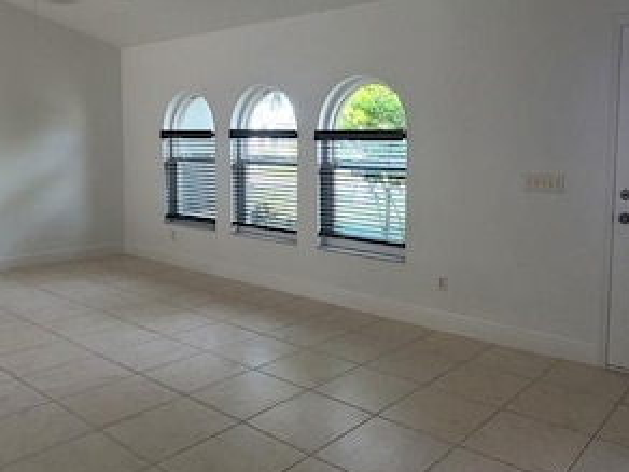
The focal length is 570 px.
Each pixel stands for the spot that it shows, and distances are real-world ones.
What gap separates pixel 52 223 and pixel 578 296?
5.74 metres

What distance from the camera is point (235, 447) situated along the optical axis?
9.42 feet

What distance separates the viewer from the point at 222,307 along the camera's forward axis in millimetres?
5136

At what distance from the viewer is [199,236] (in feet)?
21.2

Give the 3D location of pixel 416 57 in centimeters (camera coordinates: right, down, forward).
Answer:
(79, -136, 417)

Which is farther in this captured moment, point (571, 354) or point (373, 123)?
point (373, 123)

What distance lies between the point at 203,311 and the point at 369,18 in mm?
2780

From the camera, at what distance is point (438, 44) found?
158 inches

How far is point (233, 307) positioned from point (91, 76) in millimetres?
3581

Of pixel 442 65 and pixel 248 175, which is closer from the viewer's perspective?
pixel 442 65

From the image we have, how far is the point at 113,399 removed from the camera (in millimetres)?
3437

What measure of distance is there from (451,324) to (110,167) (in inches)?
189

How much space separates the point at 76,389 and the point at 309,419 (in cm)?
142

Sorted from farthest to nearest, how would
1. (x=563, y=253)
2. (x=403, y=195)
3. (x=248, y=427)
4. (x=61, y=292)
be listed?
1. (x=61, y=292)
2. (x=403, y=195)
3. (x=563, y=253)
4. (x=248, y=427)

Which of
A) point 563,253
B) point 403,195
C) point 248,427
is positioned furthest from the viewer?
point 403,195

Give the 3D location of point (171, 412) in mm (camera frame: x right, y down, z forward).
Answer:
(-730, 915, 3252)

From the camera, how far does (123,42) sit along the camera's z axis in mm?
6773

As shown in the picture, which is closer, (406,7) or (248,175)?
(406,7)

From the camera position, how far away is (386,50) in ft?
14.3

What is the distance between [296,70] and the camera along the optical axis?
509 cm

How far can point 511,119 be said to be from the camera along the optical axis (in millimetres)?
3719

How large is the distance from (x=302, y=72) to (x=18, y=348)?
3.02 m

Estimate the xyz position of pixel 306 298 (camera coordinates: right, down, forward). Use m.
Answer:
(-0.03, 0.54, 5.30)
